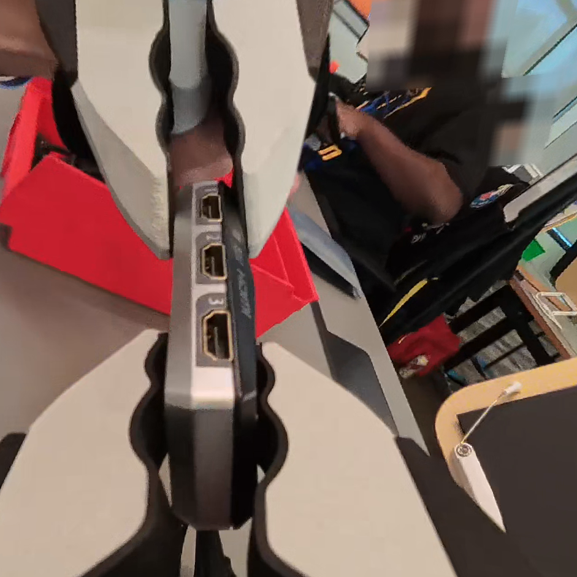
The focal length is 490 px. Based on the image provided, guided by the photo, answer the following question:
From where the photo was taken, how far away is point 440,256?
153.1cm

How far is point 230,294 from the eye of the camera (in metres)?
0.111

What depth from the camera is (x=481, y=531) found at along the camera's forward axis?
0.244 feet

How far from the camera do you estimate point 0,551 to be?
0.058 m

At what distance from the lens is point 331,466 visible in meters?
0.083

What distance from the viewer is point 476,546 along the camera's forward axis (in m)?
0.071
